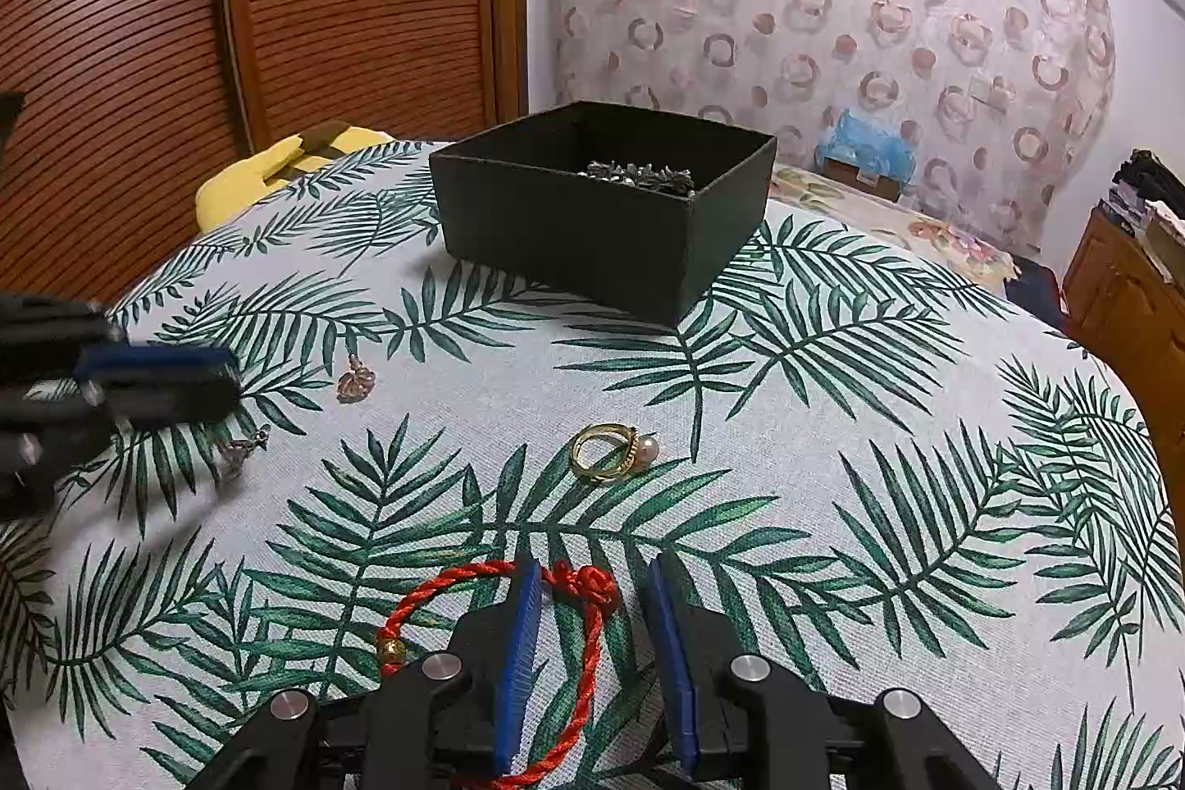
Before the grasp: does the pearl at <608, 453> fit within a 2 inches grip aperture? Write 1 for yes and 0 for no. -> 1
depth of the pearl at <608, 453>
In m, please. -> 0.157
